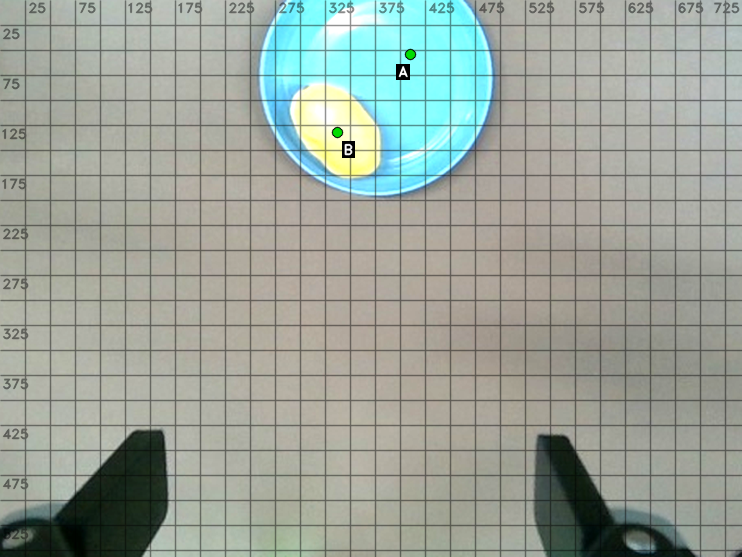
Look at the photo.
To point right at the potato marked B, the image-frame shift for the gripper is up.
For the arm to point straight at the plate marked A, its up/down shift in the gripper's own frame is 15.8 cm up.
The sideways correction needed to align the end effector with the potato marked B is 3.5 cm left.
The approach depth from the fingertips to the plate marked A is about 41.1 cm.
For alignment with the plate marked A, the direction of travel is right.
